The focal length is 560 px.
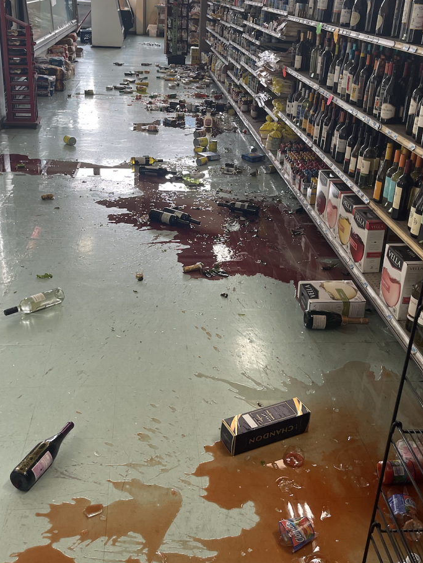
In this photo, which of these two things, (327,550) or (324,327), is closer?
(327,550)

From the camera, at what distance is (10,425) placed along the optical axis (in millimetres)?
2777

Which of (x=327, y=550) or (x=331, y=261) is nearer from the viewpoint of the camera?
(x=327, y=550)

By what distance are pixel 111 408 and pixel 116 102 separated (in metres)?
8.22

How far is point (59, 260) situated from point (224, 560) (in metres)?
2.78

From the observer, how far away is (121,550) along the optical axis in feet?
7.38

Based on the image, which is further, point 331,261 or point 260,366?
point 331,261

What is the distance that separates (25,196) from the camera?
221 inches

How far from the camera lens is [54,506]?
2406mm

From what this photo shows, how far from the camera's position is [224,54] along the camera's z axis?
11.2 metres

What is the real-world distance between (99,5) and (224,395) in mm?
16531

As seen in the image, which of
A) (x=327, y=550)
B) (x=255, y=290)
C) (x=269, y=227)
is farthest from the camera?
(x=269, y=227)

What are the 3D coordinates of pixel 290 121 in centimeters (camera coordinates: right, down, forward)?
(84, -169, 582)

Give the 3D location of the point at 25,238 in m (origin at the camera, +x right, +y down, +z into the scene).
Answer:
(-1.59, -0.37, 4.72)

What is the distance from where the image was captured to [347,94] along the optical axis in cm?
424

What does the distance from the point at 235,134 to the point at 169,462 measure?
663 centimetres

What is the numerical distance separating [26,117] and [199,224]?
14.4 ft

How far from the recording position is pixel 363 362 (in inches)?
135

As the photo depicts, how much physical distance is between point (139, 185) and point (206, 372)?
10.9ft

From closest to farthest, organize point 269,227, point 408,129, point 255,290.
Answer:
point 408,129, point 255,290, point 269,227

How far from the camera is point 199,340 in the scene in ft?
11.6

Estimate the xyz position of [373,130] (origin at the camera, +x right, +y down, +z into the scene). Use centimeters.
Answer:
(116, -109, 397)

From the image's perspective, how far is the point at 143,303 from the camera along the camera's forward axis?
12.7 feet
